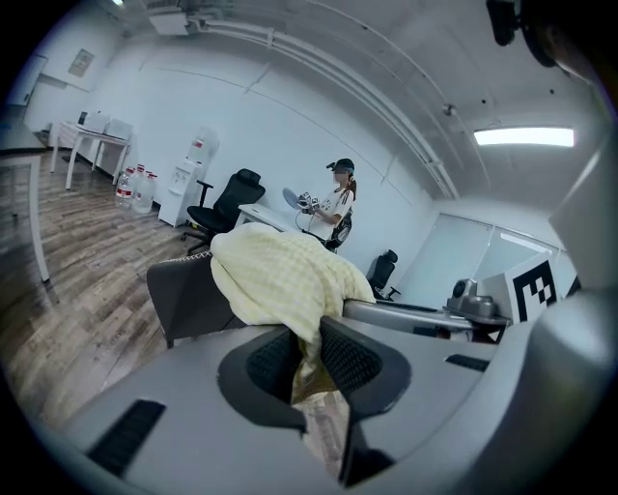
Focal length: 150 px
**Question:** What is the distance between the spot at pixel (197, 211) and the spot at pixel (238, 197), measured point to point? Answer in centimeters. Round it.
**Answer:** 51 centimeters

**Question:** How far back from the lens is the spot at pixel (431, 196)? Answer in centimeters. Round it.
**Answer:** 237 centimeters

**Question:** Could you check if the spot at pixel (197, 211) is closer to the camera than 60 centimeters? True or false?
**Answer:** false

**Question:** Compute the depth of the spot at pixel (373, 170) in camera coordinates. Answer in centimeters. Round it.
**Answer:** 198 centimeters

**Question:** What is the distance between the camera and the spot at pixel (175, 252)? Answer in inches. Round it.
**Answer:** 44 inches

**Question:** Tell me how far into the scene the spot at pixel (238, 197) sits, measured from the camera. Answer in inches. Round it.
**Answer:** 63 inches

